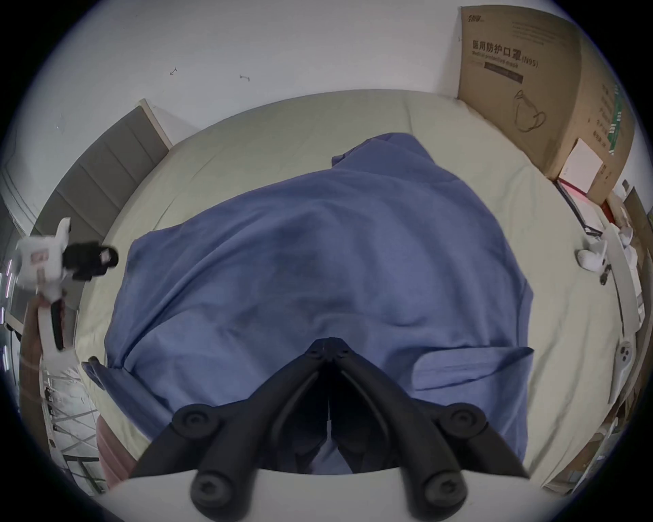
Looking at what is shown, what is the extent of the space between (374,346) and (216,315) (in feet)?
0.522

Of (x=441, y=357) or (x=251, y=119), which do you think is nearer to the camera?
(x=441, y=357)

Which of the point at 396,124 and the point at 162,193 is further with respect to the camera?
the point at 162,193

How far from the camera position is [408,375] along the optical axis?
128 millimetres

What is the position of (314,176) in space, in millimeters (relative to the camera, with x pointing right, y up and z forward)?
(-16, 115, 245)

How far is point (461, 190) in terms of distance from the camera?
20.1 cm

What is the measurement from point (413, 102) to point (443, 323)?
0.661 m

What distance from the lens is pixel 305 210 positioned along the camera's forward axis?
22.1 cm

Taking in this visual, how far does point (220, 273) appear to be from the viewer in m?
0.205

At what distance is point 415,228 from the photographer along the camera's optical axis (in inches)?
7.45

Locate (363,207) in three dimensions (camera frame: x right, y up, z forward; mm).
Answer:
(42, 61, 211)

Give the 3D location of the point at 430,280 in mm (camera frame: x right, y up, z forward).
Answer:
(97, -18, 163)

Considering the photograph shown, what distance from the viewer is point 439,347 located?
0.134m

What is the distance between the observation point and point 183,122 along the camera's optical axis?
2.159ft

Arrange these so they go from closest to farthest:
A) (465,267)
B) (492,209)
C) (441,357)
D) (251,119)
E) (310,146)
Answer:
(441,357), (465,267), (492,209), (310,146), (251,119)

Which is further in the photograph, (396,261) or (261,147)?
(261,147)

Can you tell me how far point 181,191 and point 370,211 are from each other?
43.9 cm

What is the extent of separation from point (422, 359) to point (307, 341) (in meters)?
0.099

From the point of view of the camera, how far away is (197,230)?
9.96 inches

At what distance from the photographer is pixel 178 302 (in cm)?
19.6

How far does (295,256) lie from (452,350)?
0.177 m

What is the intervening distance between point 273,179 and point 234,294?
198mm

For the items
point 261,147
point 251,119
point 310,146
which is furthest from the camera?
point 251,119
